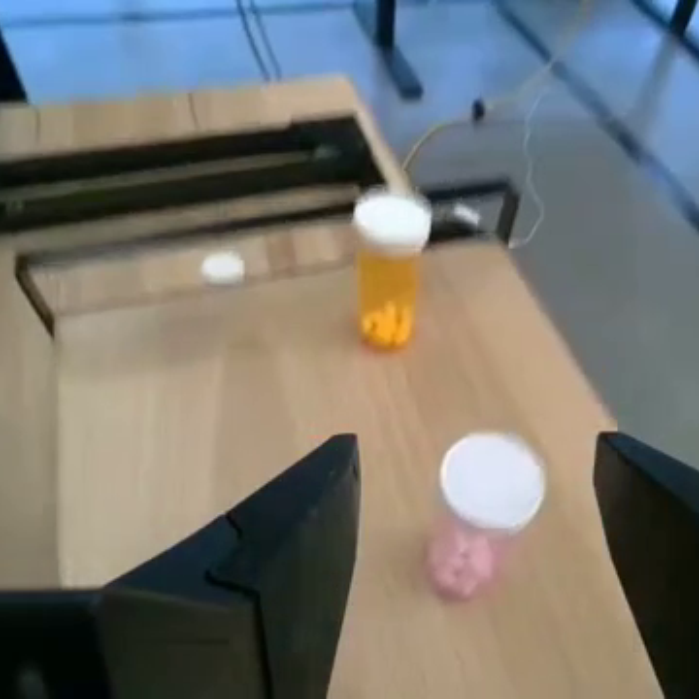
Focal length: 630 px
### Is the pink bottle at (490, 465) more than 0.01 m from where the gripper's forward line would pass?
yes

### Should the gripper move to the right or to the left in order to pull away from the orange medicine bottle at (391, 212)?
right

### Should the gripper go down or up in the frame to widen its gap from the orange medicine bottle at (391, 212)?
down

